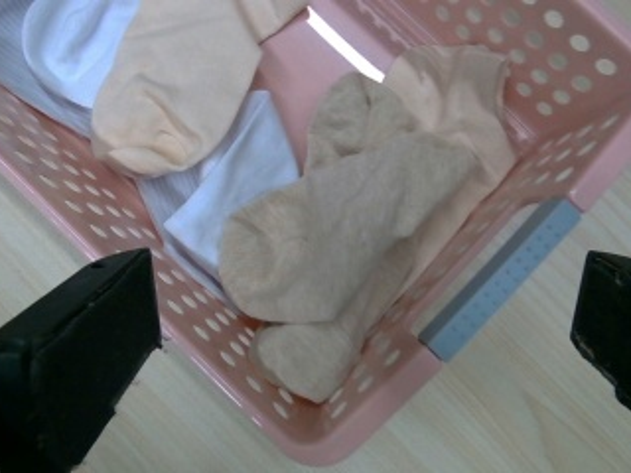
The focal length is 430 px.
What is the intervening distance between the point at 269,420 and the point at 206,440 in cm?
10.4

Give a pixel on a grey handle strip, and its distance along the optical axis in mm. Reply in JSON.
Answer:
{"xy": [499, 282], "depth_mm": 163}

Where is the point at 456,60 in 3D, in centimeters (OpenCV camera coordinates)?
(7.8, -9.8, 23.5)

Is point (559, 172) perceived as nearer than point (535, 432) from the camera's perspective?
Yes

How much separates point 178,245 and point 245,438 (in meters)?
0.117

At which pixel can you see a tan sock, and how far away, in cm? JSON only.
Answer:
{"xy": [351, 237], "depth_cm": 20.6}

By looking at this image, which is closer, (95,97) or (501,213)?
(501,213)

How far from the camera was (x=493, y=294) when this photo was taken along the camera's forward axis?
0.163 metres

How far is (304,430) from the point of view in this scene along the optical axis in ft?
0.552

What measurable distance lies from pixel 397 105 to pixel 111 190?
0.535 feet

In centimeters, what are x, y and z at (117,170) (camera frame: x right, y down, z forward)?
(-10.9, -3.6, 23.8)

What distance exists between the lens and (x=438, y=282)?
0.653ft

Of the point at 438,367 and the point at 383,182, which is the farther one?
the point at 383,182

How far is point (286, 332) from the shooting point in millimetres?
188

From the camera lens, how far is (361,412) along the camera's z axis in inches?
6.33

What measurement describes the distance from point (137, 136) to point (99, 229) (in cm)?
6.5

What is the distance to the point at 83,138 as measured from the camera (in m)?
0.253

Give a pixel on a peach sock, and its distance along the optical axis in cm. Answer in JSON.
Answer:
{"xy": [174, 79], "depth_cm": 22.9}

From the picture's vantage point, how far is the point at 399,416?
0.242m

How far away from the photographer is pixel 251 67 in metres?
0.229
